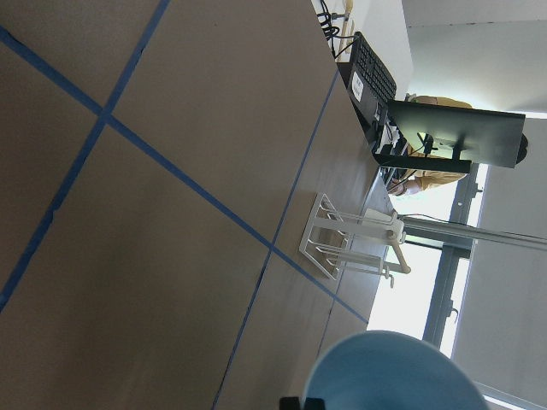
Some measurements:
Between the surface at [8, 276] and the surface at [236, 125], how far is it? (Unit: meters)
That's roughly 0.336 m.
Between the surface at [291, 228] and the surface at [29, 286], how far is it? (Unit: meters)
That's roughly 0.486 m.
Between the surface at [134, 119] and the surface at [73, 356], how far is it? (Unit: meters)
That's roughly 0.250 m.
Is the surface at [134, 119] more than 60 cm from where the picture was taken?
no
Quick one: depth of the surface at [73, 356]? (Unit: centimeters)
Around 39.9 cm.
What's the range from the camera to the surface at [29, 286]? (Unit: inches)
I'd estimate 13.8 in.
